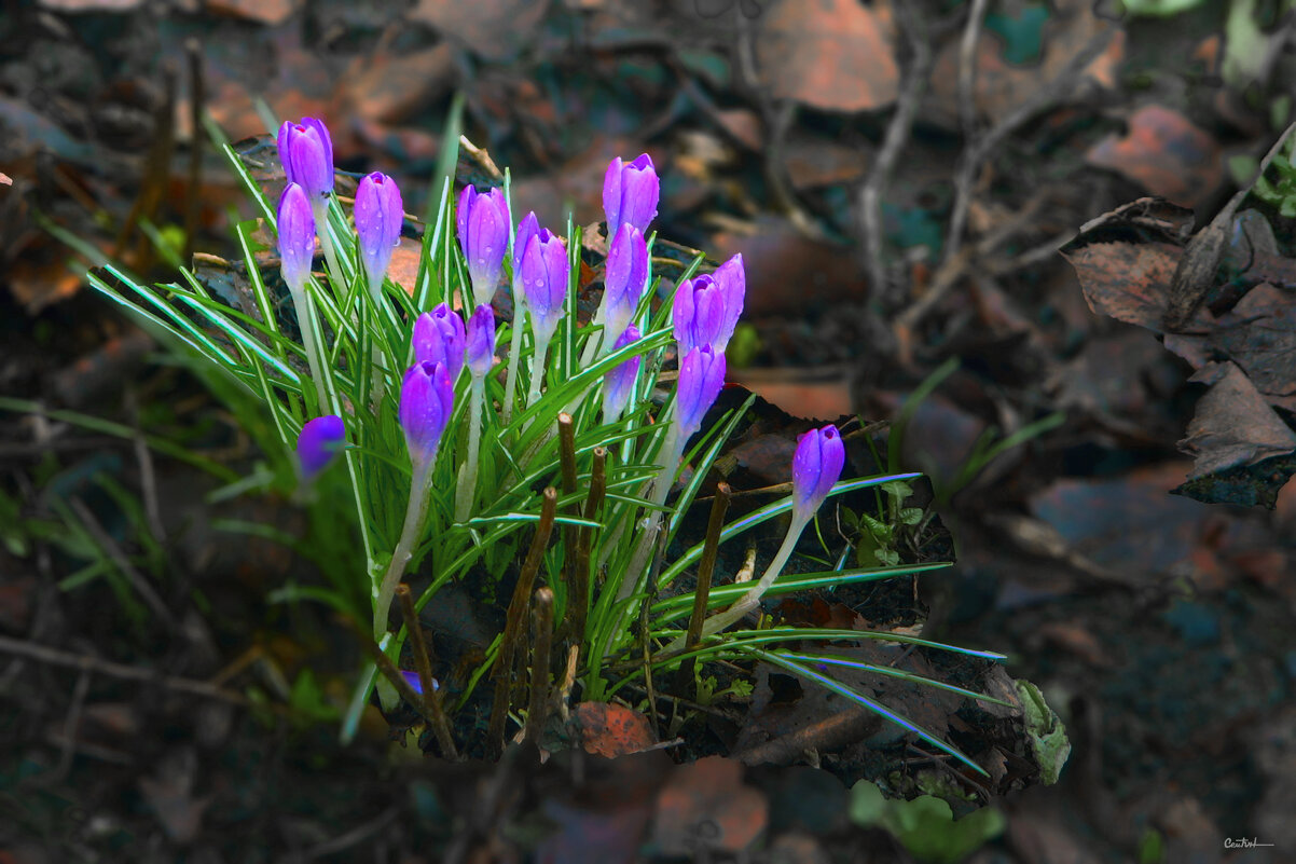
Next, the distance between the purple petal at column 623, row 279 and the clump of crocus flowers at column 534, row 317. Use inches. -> Roughly 1.0 inches in a straight line.
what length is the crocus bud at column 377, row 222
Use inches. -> I make the crocus bud at column 377, row 222 about 1.2 inches.
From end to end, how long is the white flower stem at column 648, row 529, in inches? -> Maybe 2.6 inches.
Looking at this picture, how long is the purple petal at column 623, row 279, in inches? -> I'd put the purple petal at column 623, row 279 at 1.2 inches.
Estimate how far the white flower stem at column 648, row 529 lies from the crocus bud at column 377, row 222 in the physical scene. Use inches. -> Around 4.4 inches.
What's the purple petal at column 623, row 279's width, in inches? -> roughly 0.4 inches
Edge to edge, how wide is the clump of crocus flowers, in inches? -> I'd put it at 6.4 inches.
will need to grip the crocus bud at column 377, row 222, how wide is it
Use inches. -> About 0.5 inches across.
